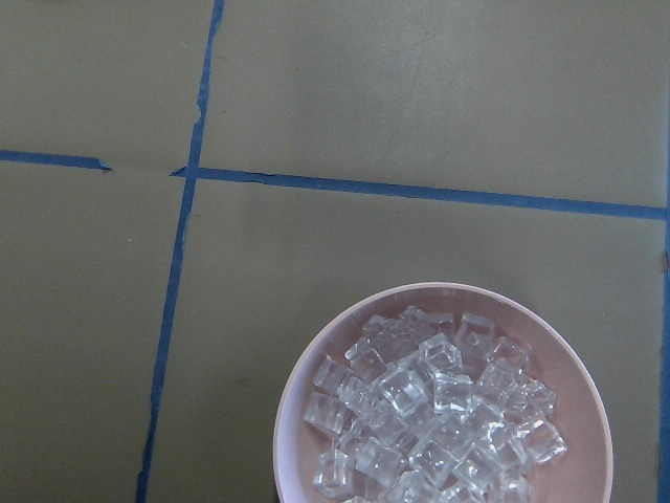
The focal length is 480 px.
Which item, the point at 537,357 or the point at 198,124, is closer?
the point at 537,357

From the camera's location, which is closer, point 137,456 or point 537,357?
point 537,357

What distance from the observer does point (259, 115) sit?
42.8 cm

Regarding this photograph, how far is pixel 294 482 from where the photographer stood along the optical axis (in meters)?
0.31

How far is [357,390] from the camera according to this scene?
34.1 centimetres

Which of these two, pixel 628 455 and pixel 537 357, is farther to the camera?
pixel 628 455

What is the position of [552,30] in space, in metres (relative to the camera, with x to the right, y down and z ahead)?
(0.187, -0.190, 0.419)

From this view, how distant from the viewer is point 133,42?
0.45 m

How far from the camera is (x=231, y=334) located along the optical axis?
405 mm

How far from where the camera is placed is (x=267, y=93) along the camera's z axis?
16.93 inches

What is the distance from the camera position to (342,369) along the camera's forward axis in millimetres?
345

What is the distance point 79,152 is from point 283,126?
7.34 inches

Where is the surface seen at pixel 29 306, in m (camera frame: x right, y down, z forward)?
(-0.267, 0.049, 0.421)

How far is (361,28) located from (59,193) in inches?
12.10

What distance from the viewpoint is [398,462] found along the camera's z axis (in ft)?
1.06

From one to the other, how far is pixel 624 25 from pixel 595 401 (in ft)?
1.06

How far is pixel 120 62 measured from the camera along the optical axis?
0.44m

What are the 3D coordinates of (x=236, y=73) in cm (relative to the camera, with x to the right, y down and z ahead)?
(-9.0, -15.8, 43.4)

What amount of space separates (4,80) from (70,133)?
8.8 centimetres

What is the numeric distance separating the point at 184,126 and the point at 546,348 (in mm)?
343

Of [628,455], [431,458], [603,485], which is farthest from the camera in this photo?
[628,455]

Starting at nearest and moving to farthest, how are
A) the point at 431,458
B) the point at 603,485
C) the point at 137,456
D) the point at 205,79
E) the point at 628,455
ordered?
the point at 603,485
the point at 431,458
the point at 628,455
the point at 137,456
the point at 205,79

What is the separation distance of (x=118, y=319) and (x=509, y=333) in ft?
1.03
